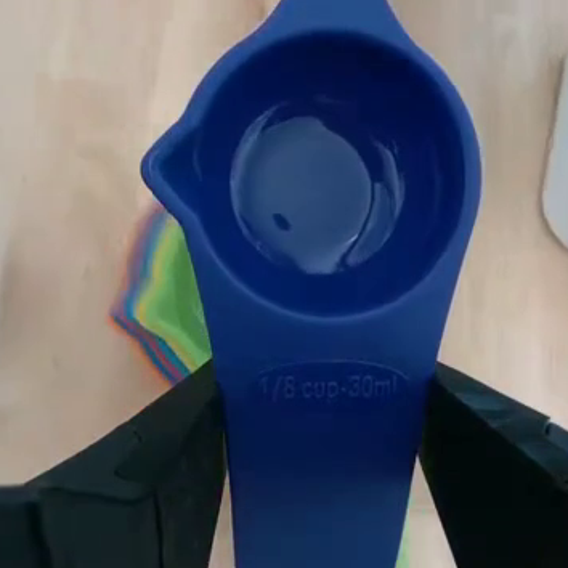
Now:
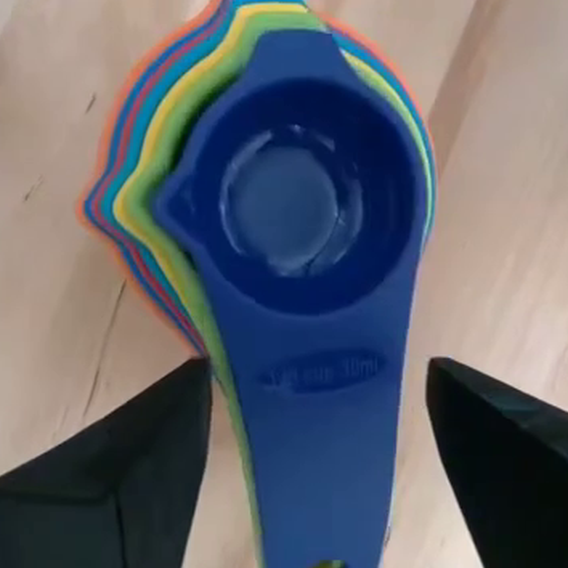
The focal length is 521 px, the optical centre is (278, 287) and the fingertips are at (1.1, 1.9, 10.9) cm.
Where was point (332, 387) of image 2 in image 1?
[337, 405]
